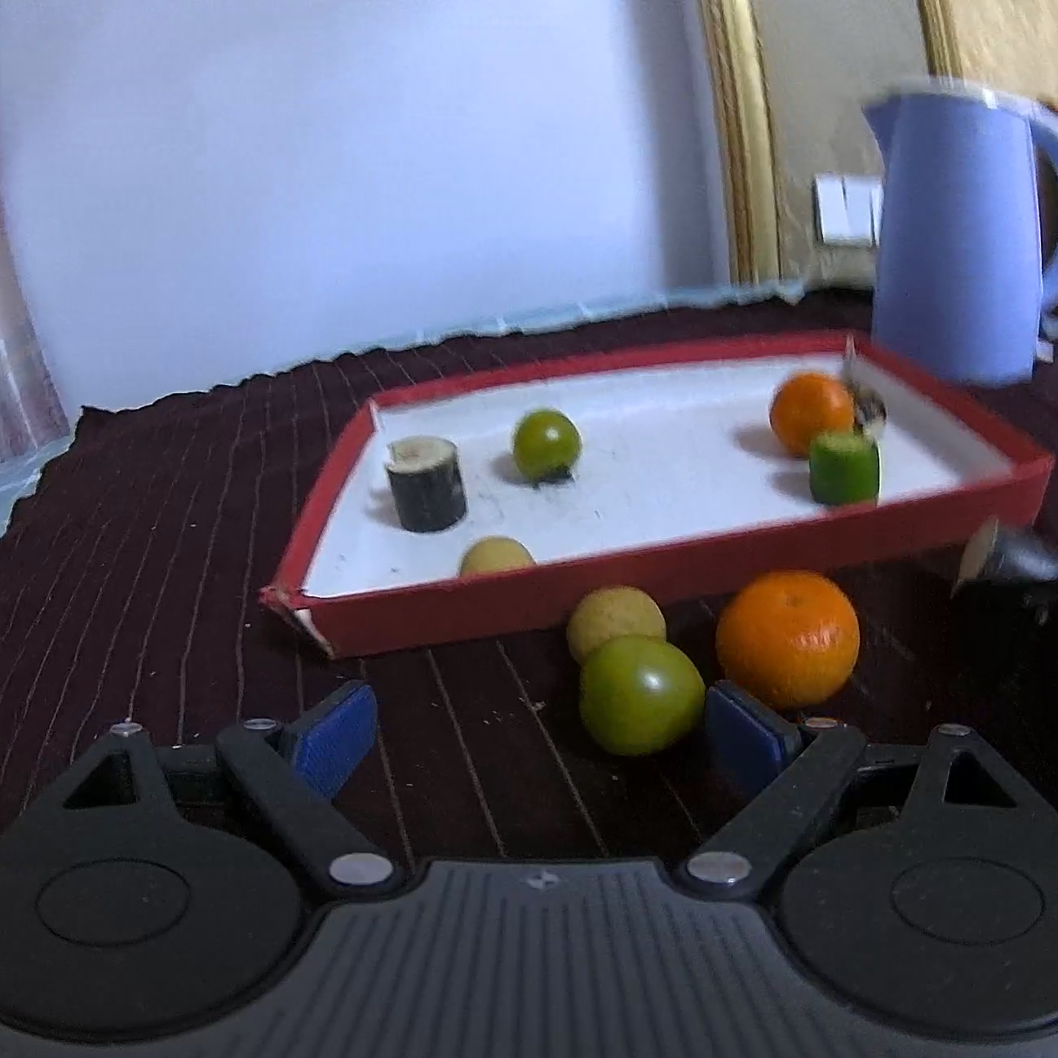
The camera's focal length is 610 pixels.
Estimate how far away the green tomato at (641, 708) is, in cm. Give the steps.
True span ~ 3.2 cm
Edge pixels: (640, 754), (644, 636)
Span in the image = sqrt((644 - 640)**2 + (754 - 636)**2) = 118 px
Distance from the camera = focal length * true span / span in the image = 610 * 3.2 / 118 = 16.5 cm
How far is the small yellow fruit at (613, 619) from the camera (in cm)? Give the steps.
True span ~ 3.0 cm
Edge pixels: (566, 633), (658, 606)
Span in the image = sqrt((658 - 566)**2 + (633 - 606)**2) = 96 px
Distance from the camera = focal length * true span / span in the image = 610 * 3.0 / 96 = 19.1 cm
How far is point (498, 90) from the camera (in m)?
0.687
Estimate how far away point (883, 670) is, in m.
0.172
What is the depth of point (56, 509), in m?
0.386
